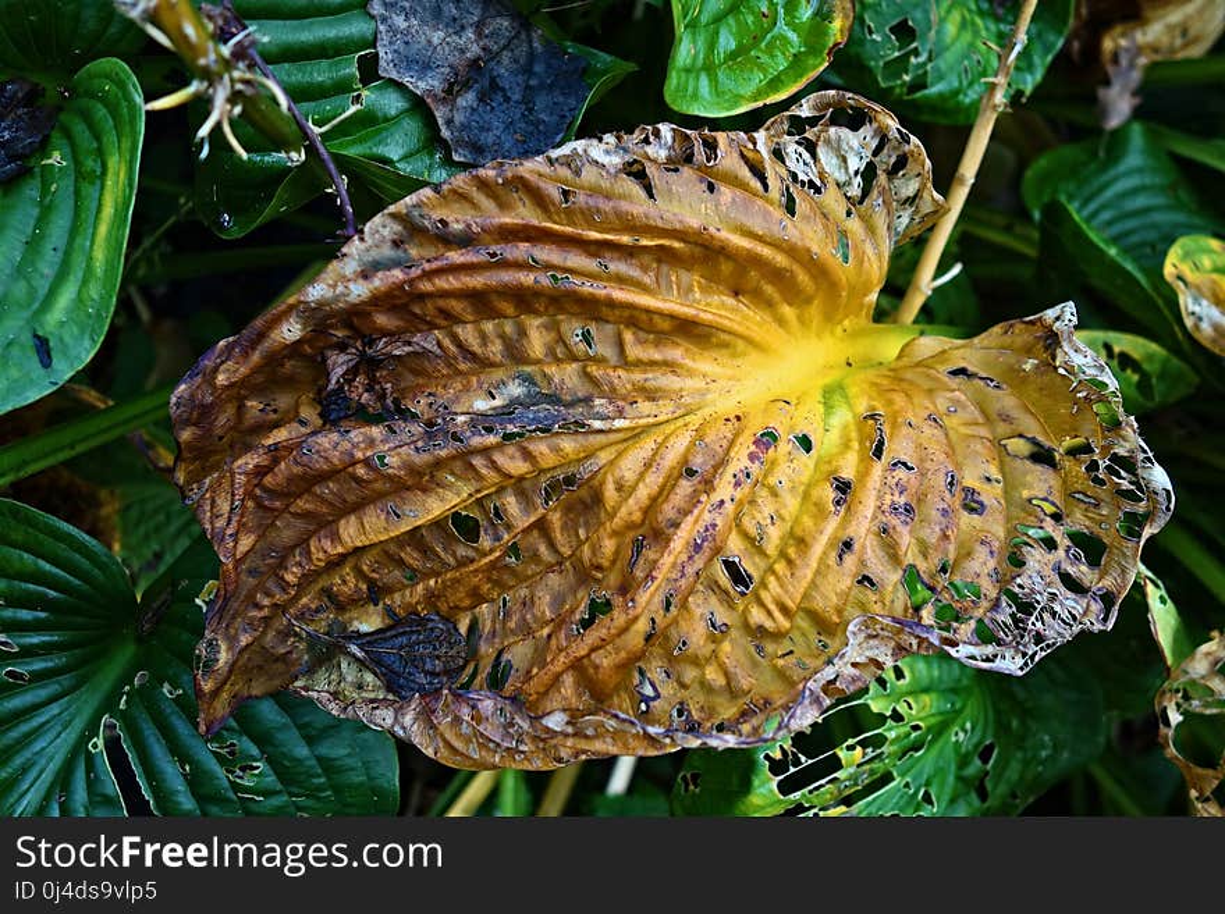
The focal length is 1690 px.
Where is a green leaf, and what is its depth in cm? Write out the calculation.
Position in the image: (915, 747)
Opposite edges: (673, 793), (1099, 714)
Size in the image = √((1099 - 673)² + (793 - 714)²) = 433 px
Actual size ≈ 13.6 cm
Distance from the camera = focal length × actual size / size in the image = 1690 × 13.6 / 433 = 53.1 cm
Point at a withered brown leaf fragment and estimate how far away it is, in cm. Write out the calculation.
Position in the image: (653, 454)
Opposite edges: (180, 482), (1133, 426)
Size in the image = √((1133 - 180)² + (482 - 426)²) = 955 px
Actual size ≈ 24.8 cm
Distance from the camera = focal length × actual size / size in the image = 1690 × 24.8 / 955 = 43.9 cm
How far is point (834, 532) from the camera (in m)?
0.435
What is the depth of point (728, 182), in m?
0.442
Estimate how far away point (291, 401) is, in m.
0.445
